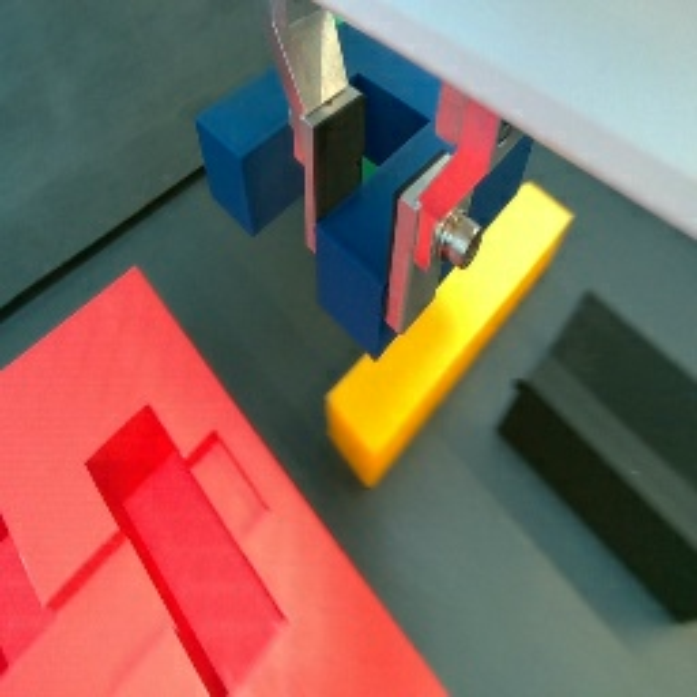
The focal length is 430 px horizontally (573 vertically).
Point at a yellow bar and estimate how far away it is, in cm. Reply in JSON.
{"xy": [377, 409], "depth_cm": 23.0}
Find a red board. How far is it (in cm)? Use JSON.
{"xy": [102, 551], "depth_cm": 18.3}
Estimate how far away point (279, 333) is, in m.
0.294
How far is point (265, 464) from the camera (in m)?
0.198
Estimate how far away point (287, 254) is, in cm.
32.4
